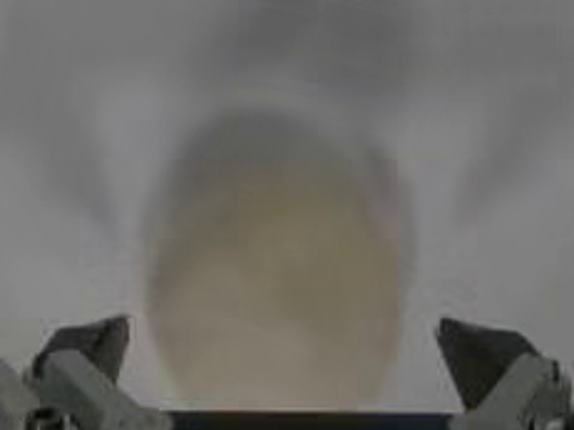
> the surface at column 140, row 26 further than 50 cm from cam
no
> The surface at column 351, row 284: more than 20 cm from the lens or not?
yes
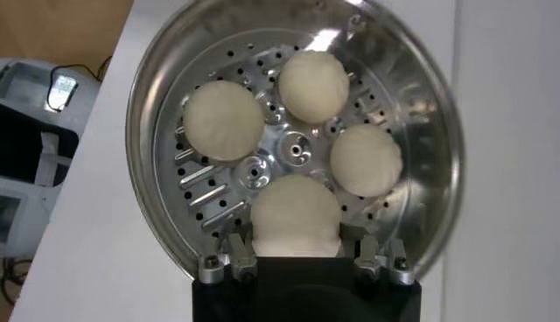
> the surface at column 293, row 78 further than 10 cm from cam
yes
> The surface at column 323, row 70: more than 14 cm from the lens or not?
yes
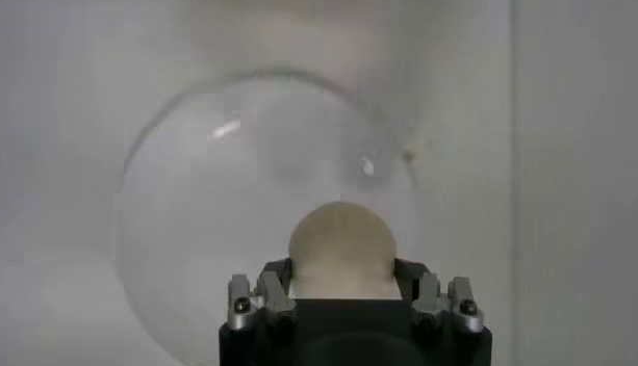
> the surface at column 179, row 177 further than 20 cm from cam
yes
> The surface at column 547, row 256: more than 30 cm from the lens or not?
yes
